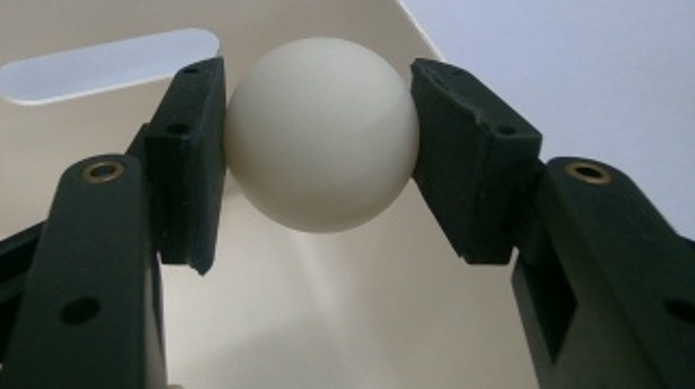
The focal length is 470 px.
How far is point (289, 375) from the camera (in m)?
0.215
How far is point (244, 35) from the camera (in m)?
0.188
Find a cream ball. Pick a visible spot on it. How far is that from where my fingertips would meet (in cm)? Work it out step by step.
Where the fingertips would meet: pixel (308, 117), depth ~ 10.8 cm
Cream ball: pixel (321, 136), depth ~ 9.7 cm
Ahead = object depth - fingertip depth = 9.7 - 10.8 = -1.1 cm
Right of the fingertips ~ 0.2 cm
Down from the fingertips ~ 0.4 cm
Straight-line distance = sqrt(ahead**2 + right**2 + down**2) = sqrt((-1.1)**2 + 0.2**2 + 0.4**2) = 1.2 cm
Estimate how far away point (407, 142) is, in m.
0.104
